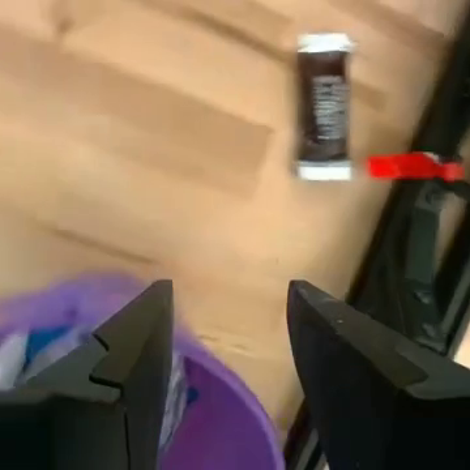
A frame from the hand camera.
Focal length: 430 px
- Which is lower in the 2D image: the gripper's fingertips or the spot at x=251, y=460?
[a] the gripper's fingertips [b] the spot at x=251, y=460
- [b] the spot at x=251, y=460
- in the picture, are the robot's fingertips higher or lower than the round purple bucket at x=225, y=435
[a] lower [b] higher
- [b] higher
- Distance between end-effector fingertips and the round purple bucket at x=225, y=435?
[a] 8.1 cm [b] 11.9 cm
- [b] 11.9 cm
